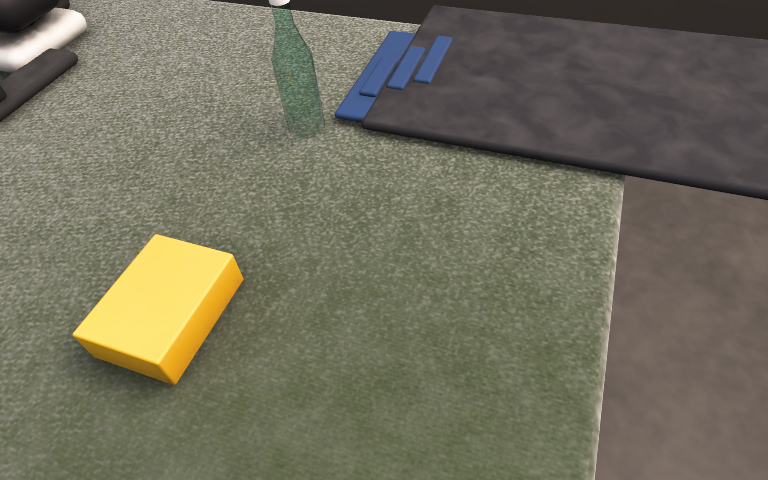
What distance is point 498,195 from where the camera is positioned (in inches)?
22.70

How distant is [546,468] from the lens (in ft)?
1.279

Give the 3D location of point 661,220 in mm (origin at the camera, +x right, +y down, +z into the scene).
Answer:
(796, -56, 1502)

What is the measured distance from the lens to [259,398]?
0.440 m

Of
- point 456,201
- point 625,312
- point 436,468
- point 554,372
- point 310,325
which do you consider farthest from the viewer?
point 625,312

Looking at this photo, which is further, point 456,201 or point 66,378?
point 456,201

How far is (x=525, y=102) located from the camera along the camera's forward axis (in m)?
0.657

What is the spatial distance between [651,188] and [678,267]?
0.301 metres

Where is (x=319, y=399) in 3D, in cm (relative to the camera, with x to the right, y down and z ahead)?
(-5.4, 13.3, 43.6)

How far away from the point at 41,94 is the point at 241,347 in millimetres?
571

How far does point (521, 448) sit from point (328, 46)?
0.642 m

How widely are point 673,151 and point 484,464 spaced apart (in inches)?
16.07

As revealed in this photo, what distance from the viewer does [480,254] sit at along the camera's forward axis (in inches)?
20.66

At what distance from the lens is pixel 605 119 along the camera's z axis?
2.050 ft

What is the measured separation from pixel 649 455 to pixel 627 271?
0.484 meters

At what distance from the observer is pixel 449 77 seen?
70.3 centimetres

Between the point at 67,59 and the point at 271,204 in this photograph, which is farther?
the point at 67,59

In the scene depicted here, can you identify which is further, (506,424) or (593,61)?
(593,61)

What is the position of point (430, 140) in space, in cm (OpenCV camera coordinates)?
(5.7, -12.1, 63.7)

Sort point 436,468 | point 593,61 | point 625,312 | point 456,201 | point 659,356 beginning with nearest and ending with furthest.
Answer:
point 436,468, point 456,201, point 593,61, point 659,356, point 625,312

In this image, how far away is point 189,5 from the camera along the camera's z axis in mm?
930

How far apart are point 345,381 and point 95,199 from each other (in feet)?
1.271

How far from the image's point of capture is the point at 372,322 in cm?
48.1
